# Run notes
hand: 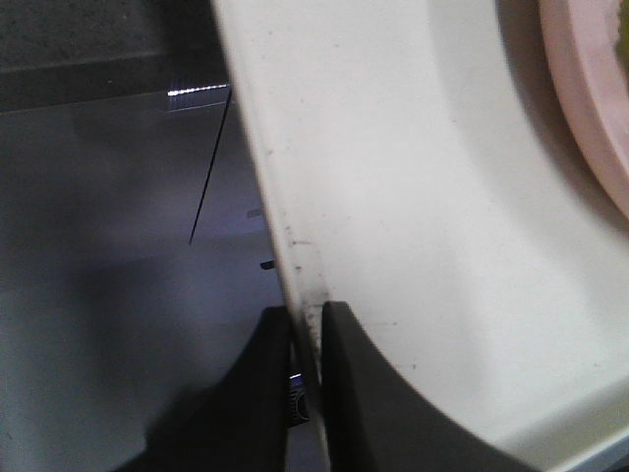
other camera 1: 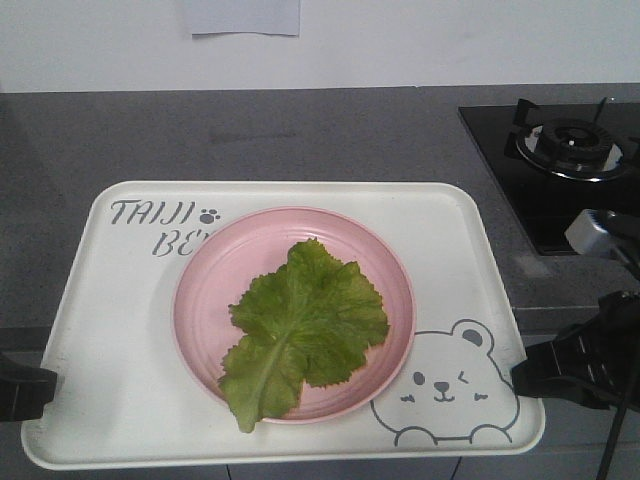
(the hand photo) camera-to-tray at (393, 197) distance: 141 millimetres
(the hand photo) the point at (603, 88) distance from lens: 143 millimetres
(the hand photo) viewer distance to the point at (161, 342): 965 millimetres
